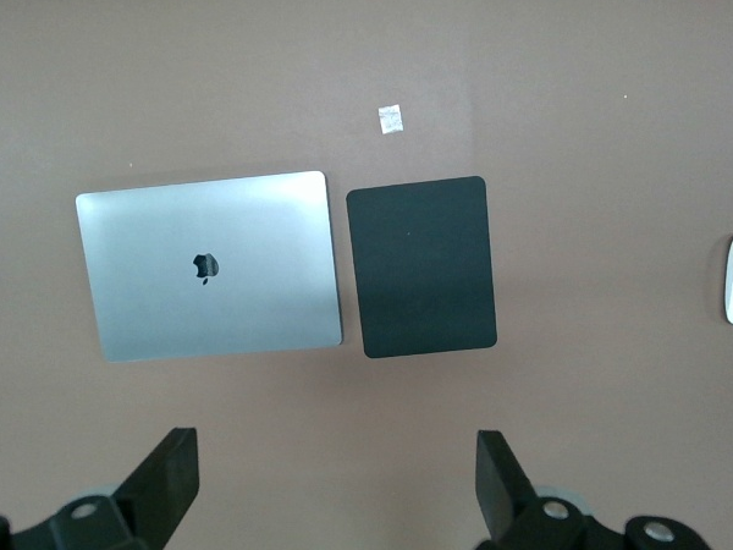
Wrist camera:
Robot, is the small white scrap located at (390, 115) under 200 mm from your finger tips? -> no
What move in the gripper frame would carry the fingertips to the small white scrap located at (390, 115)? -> right 35 mm, then up 195 mm, then forward 394 mm
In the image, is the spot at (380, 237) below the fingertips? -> no
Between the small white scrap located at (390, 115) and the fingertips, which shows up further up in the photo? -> the small white scrap located at (390, 115)
